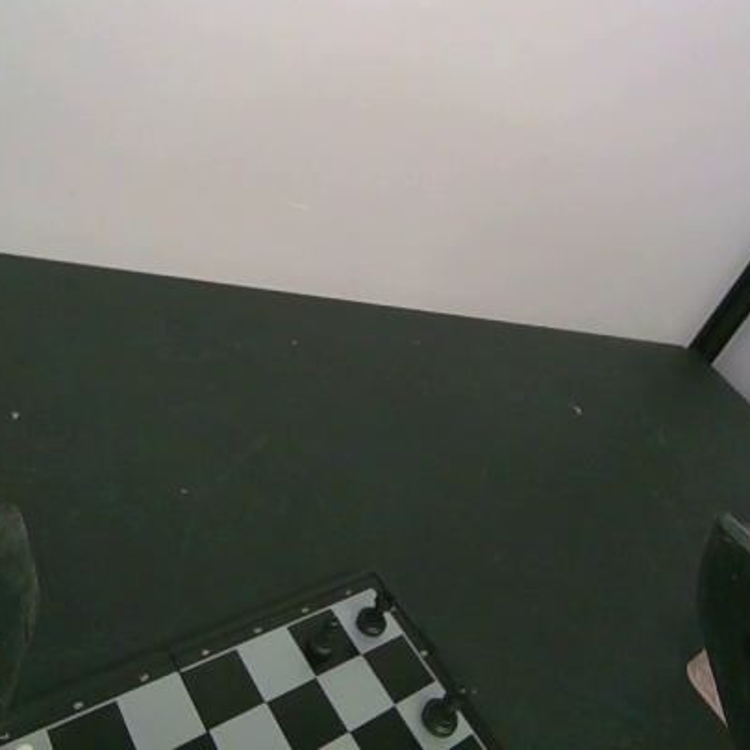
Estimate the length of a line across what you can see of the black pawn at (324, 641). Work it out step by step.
Physical span ~ 2.5 cm
Endpoints: (309, 659), (340, 625)
Span in the image = sqrt((340 - 309)**2 + (659 - 625)**2) = 46 px
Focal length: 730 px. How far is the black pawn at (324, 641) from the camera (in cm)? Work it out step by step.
Depth = focal length * physical span / span in the image = 730 * 2.5 / 46 = 39.7 cm
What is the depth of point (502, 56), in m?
0.67
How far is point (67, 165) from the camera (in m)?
0.60
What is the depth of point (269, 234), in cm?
70.0
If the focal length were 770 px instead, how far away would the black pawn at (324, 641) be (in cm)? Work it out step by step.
Depth = focal length * physical span / span in the image = 770 * 2.5 / 46 = 41.8 cm
